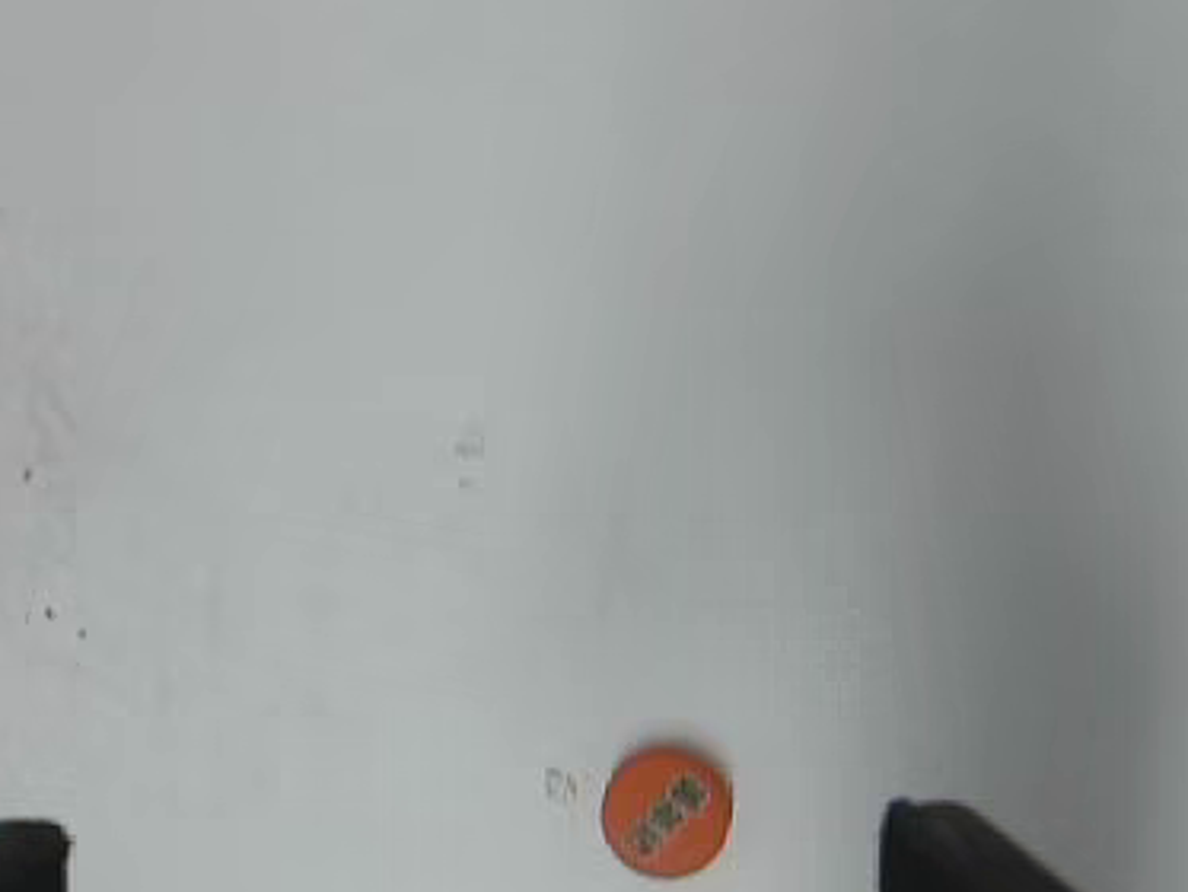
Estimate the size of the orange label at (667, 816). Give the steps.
Real size ≈ 2.9 cm
Opposite edges: (667, 747), (667, 877)
Apparent size = 877 - 747 = 130 px
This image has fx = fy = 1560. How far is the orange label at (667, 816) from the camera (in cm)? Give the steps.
Distance from the camera = focal length * real size / apparent size = 1560 * 2.9 / 130 = 34.8 cm
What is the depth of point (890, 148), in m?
0.355
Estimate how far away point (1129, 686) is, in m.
0.344
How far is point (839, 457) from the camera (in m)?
0.354
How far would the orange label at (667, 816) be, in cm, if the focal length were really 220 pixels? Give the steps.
Distance from the camera = focal length * real size / apparent size = 220 * 2.9 / 130 = 4.9 cm
